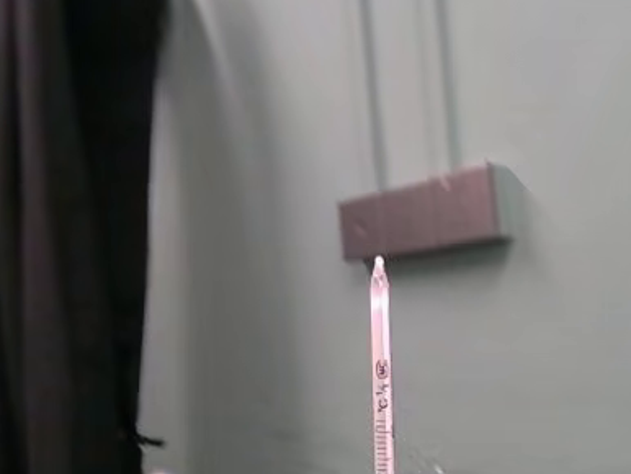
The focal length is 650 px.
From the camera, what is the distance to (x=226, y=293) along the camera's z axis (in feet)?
4.028

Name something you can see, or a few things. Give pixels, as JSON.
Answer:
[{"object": "thermometer", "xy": [381, 427]}]

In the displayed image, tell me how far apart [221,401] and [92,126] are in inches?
23.12

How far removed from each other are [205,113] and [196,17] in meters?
0.199

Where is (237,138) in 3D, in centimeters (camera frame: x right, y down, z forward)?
(-14.1, -18.0, 120.1)

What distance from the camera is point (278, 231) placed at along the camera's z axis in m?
1.106

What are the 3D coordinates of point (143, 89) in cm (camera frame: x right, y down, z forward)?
(-35.1, -30.1, 135.1)

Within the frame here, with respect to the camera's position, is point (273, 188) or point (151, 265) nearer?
point (273, 188)

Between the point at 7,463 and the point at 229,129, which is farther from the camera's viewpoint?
the point at 229,129

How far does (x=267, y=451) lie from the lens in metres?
1.125

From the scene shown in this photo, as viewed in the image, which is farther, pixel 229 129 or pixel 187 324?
pixel 187 324

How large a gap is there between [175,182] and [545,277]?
2.893ft

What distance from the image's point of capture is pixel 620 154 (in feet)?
2.158

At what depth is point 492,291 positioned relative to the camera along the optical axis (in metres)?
0.775

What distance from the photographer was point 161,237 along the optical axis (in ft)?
4.658

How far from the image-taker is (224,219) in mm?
1235

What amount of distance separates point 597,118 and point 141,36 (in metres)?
0.976

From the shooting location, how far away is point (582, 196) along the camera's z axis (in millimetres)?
688
